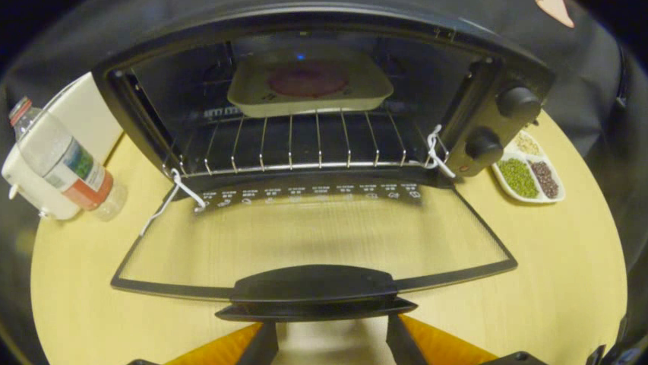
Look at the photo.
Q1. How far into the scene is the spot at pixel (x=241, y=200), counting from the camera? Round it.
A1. Approximately 23cm

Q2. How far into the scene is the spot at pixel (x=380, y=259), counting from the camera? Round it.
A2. Approximately 20cm

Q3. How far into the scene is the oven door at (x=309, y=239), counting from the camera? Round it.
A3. Approximately 21cm

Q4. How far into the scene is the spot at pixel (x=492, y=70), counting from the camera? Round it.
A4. Approximately 14cm

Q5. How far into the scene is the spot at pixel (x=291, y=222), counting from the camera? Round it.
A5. Approximately 22cm

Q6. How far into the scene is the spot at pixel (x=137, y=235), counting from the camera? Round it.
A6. Approximately 21cm

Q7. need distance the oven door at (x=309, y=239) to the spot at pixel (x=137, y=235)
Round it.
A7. Approximately 20cm

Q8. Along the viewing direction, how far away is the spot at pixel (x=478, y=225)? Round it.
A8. Approximately 22cm

